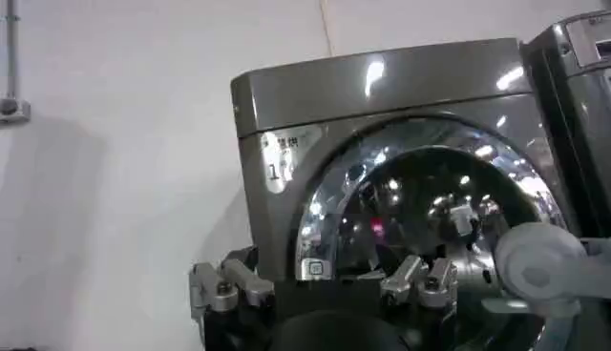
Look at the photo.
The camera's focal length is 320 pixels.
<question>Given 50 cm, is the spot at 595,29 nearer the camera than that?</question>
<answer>no</answer>
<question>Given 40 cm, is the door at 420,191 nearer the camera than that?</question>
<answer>no</answer>
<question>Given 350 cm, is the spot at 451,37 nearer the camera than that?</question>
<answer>yes</answer>
